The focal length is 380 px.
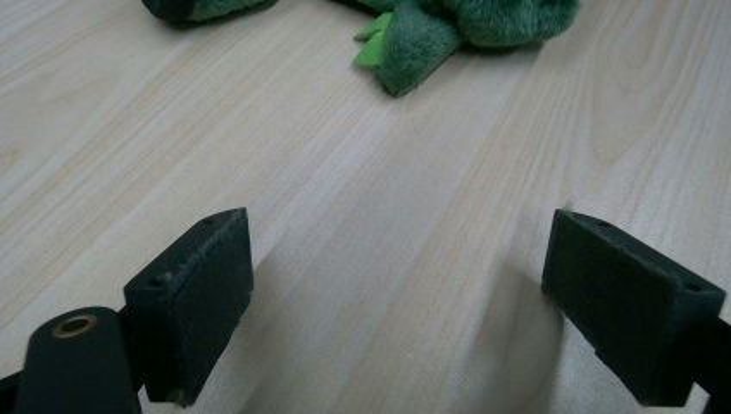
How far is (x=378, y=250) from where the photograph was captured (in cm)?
10.8

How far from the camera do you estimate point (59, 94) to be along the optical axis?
0.137 meters

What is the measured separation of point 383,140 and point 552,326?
7.5cm

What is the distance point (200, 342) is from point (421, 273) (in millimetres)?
60

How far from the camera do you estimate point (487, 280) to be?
10.4cm

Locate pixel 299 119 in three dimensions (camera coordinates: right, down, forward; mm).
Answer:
(-23, -31, 131)

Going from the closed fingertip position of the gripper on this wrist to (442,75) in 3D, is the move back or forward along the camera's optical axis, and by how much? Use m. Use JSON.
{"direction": "forward", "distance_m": 0.028}

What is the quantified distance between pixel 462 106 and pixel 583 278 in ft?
0.257

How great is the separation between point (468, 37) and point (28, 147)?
157 mm

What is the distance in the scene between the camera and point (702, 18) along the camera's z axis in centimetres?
15.8

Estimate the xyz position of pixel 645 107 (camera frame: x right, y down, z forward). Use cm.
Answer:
(10.1, -3.6, 13.4)

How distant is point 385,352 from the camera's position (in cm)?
9.5

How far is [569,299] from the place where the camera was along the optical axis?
0.082m

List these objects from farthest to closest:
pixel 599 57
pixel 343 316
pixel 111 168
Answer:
pixel 599 57
pixel 111 168
pixel 343 316

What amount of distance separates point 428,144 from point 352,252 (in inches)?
1.82

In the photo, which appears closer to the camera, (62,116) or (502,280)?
(502,280)

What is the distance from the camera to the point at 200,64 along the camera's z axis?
0.472 feet

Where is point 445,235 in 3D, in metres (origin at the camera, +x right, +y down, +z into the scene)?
(0.024, 0.008, 0.111)

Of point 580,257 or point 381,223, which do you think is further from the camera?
point 381,223

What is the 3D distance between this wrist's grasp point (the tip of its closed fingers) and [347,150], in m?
0.032

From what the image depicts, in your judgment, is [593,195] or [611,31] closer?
[593,195]

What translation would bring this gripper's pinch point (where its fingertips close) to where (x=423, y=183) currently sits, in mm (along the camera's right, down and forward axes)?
(9, -15, 5)

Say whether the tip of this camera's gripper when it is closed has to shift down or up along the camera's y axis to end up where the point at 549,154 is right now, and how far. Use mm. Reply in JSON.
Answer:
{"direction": "up", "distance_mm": 25}

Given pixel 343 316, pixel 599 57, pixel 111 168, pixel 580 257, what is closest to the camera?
pixel 580 257

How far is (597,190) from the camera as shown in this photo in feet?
0.386

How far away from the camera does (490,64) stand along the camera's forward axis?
14.4 cm

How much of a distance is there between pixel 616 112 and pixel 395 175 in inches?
3.33
